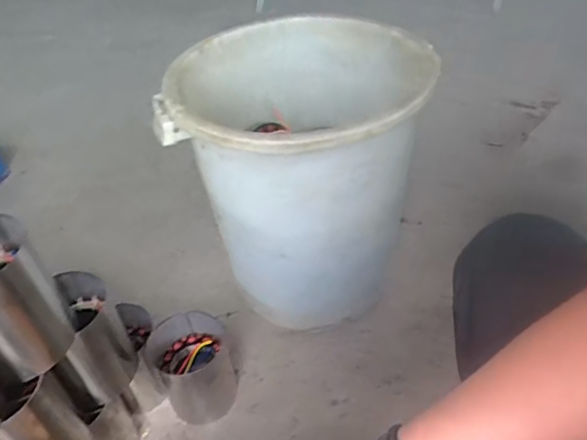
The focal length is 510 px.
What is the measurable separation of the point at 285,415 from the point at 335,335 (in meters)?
0.175

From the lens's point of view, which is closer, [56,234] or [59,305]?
[59,305]

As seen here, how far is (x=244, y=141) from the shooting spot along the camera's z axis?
65.2 cm

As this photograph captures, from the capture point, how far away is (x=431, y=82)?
2.799 ft

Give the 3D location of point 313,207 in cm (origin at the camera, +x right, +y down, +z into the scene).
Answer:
(2.8, -1.8, 72.2)

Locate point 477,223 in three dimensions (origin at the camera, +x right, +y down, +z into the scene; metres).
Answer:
(0.442, 0.008, 1.230)

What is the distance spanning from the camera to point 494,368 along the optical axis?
0.402 meters

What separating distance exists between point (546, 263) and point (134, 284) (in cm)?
92.8

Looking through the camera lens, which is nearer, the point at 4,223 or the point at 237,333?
the point at 4,223

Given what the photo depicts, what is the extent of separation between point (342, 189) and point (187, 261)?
0.566m

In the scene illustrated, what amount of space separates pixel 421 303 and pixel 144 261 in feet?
2.019

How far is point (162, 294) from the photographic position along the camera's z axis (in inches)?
46.67

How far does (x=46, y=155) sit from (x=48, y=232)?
19.7cm

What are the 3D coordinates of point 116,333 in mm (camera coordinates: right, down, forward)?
(-259, 166, 748)

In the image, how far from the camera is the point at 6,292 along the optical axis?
0.560 meters

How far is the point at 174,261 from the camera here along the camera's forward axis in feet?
3.843

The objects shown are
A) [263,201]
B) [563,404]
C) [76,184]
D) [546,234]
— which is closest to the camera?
[563,404]

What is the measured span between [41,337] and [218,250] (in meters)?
0.580

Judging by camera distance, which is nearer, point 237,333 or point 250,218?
point 250,218

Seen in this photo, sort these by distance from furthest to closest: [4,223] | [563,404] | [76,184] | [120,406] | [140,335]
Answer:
[76,184] > [140,335] > [120,406] > [4,223] > [563,404]

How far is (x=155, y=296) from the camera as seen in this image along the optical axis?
3.919ft

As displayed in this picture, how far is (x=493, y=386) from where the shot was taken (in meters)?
0.389

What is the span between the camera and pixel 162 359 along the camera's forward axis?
2.919 feet
